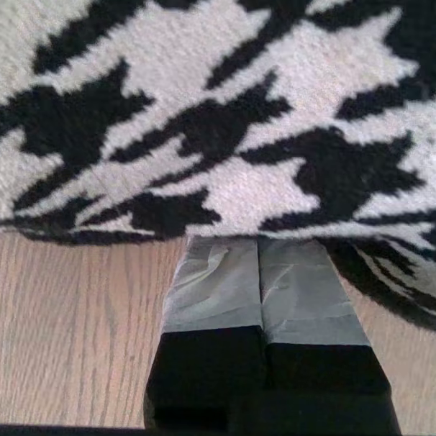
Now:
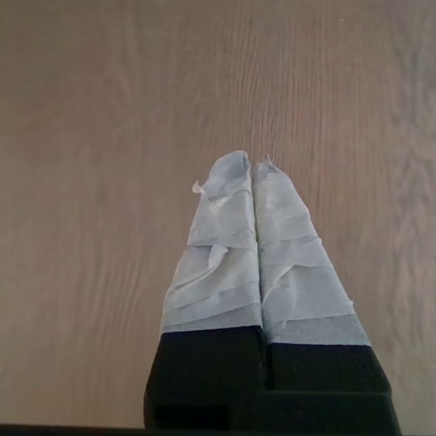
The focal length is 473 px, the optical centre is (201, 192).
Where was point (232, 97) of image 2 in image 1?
[403, 331]
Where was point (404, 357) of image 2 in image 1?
out of view
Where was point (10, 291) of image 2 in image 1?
out of view
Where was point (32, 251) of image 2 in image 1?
out of view
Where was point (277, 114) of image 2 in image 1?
out of view
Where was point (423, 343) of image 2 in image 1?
out of view
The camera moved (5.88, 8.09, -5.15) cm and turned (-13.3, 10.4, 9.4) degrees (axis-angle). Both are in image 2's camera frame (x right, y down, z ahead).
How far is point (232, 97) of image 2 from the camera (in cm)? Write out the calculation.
Same point in image 1: (403, 331)
Lens distortion: small
Corrected for the turn = (403, 331) rotated by (13.3, -10.4, -9.4) degrees = (313, 188)
Disparity in y = 188 - 97 = 91 px
Pixels from centre = 188 - 192 = -4 px
Depth = (focal length × move down - pixels from centre × move ahead) / disparity = (473 × 8.09 - (-4) × (-5.15)) / 91 = (3826.57 - 20.6) / 91 = 3805.97 / 91 = 41.8 cm
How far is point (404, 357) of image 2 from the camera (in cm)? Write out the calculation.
Same point in image 1: out of view, so can't triangulate
Depth by eye ≈ 56.1 cm
